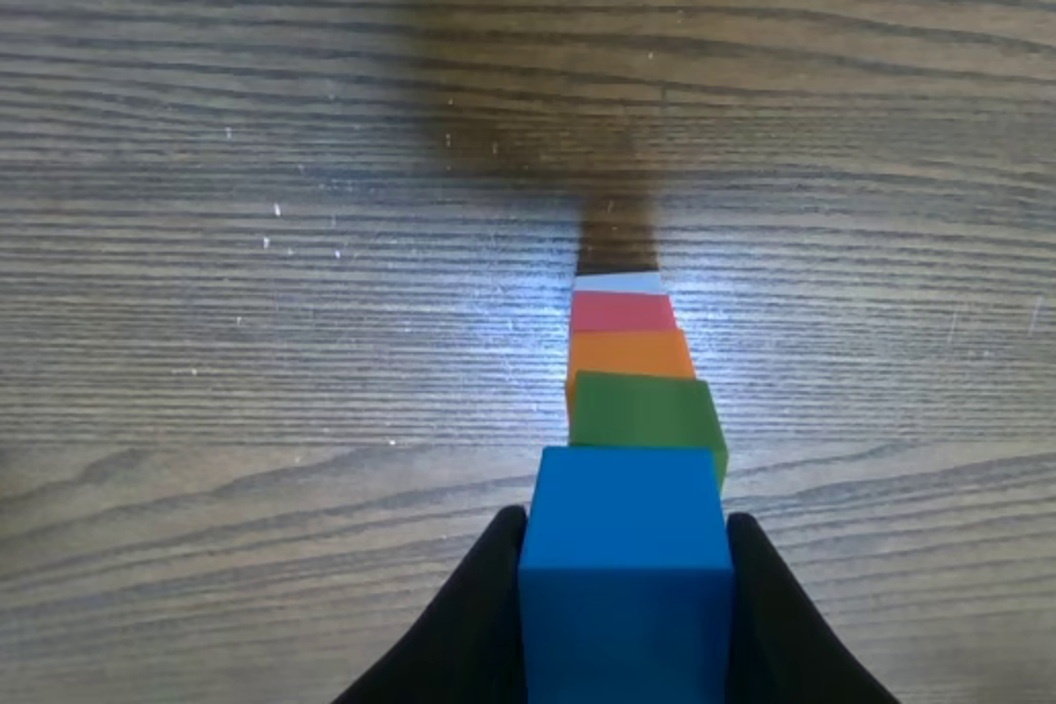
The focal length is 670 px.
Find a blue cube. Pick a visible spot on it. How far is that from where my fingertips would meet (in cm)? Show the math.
Where the fingertips would meet: pixel (625, 548), depth ≈ 9.9 cm
Blue cube: pixel (623, 569), depth ≈ 7.9 cm
Ahead = object depth - fingertip depth = 7.9 - 9.9 = -2.0 cm
Right of the fingertips ≈ 0.0 cm
Down from the fingertips ≈ -0.4 cm
Straight-line distance = √(ahead² + right² + down²) = √((-2.0)² + 0.0² + (-0.4)²) = 2.0 cm
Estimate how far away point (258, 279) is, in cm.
20.1
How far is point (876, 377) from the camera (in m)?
0.221
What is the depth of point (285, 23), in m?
0.175
